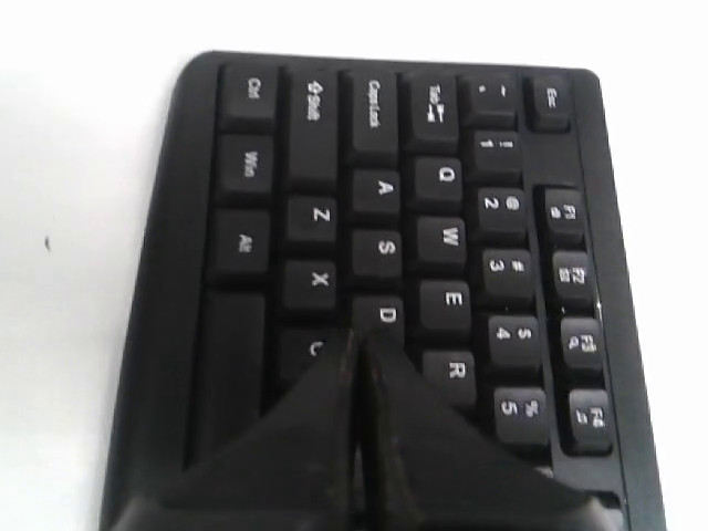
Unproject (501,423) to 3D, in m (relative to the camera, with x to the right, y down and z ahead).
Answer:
(0.039, 0.047, 0.144)

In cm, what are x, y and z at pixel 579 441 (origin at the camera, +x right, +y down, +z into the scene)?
(5.9, 5.2, 14.4)

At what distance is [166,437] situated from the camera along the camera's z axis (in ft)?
0.460

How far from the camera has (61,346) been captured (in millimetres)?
159

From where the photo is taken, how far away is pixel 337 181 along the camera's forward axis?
16.3cm

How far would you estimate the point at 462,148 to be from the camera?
0.169m

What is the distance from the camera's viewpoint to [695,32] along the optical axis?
21.8 cm

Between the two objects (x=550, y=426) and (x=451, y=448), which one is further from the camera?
(x=550, y=426)

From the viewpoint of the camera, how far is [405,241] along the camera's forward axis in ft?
0.525

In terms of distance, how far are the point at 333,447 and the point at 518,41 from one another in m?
0.185

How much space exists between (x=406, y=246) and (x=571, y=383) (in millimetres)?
59

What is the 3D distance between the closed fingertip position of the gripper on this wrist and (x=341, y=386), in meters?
0.034

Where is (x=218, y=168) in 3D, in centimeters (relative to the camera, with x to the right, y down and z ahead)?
(-4.0, -2.2, 16.1)

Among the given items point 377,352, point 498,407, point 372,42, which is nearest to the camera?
point 377,352

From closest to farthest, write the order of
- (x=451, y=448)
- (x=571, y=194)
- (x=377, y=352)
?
1. (x=451, y=448)
2. (x=377, y=352)
3. (x=571, y=194)

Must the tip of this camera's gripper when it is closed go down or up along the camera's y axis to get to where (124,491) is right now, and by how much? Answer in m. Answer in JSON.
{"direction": "down", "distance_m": 0.028}

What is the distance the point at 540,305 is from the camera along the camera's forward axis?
0.157 meters

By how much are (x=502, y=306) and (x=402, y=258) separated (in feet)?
0.104

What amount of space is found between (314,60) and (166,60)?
5.3 centimetres

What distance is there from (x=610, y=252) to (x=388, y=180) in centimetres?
7.0

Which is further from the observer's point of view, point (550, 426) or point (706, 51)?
point (706, 51)

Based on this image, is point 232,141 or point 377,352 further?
point 232,141

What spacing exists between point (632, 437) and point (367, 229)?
0.092 meters

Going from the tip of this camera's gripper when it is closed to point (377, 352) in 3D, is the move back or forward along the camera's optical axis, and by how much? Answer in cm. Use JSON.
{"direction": "back", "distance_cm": 1.9}

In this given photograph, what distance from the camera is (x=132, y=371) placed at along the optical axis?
0.482ft

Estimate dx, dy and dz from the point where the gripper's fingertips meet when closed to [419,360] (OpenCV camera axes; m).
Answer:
(0.016, -0.002, 0.028)

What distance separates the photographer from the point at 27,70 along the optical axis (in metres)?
0.183
